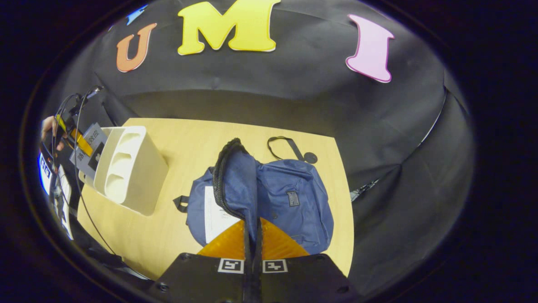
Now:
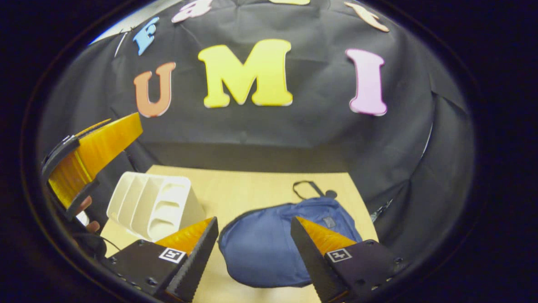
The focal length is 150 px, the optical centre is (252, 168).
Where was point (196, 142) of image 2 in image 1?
[168, 91]
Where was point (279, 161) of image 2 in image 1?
[255, 113]
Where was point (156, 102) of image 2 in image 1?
[133, 58]
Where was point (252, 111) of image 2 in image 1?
[228, 57]
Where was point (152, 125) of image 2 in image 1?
[128, 79]
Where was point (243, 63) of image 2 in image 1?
[222, 13]
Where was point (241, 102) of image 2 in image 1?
[216, 48]
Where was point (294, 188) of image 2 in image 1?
[269, 143]
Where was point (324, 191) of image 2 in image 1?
[302, 153]
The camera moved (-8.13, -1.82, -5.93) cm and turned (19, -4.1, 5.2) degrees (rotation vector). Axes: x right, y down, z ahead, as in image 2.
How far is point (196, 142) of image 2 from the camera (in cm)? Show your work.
Same point in image 1: (168, 91)
Lens distortion: too large to triangulate
Depth by eye ≈ 67.2 cm
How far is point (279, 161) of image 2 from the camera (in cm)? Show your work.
Same point in image 1: (255, 113)
Lens distortion: too large to triangulate
Depth by eye ≈ 67.4 cm
